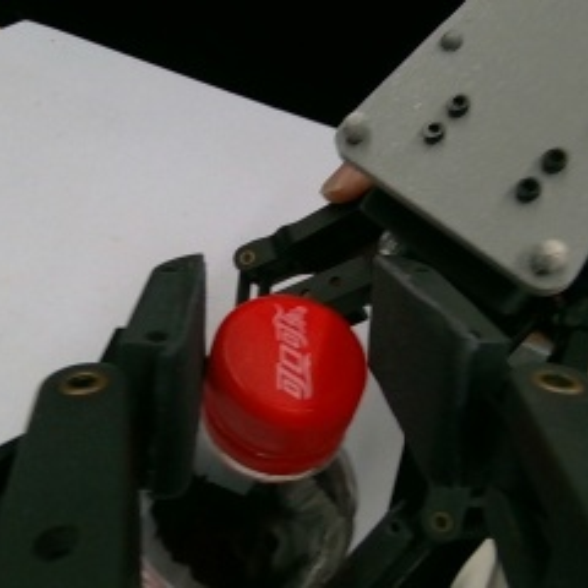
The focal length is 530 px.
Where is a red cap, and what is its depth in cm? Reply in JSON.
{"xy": [285, 380], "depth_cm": 9.4}
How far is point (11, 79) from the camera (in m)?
0.48
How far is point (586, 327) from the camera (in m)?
0.15
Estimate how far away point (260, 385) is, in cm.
9.3
